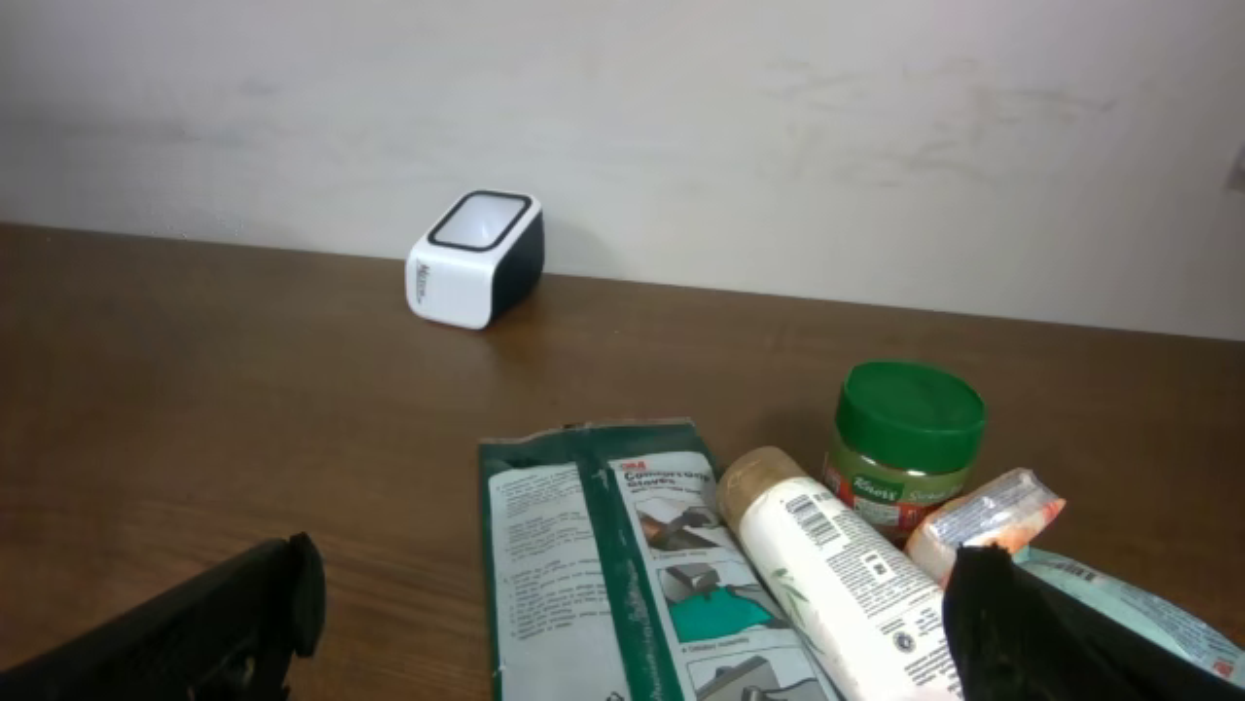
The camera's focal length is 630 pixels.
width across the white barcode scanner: 0.125 metres
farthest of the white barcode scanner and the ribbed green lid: The white barcode scanner
